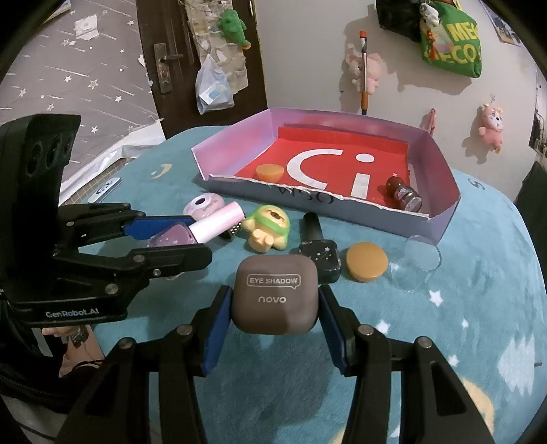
Seen from the camera, which is farther off, the surface at [293, 92] or the surface at [143, 174]? Answer: the surface at [293, 92]
I'm checking: the surface at [202, 362] further than 3.6cm from the camera? Answer: yes
Which is the more distant of the surface at [356, 125] and the surface at [211, 84]? Answer: the surface at [211, 84]
Distance between the surface at [258, 101] and the surface at [211, 84] please
Answer in centimeters. Answer: about 51.1cm
The surface at [129, 225] is how far from the camera, in centimeters? Answer: about 13.2cm
Estimate how far from the lens the surface at [258, 101] is. Answer in centimeters. Answer: about 117.8cm
Between the surface at [202, 362] and the surface at [356, 125], what's the distance, in centimeters? Answer: about 39.5cm
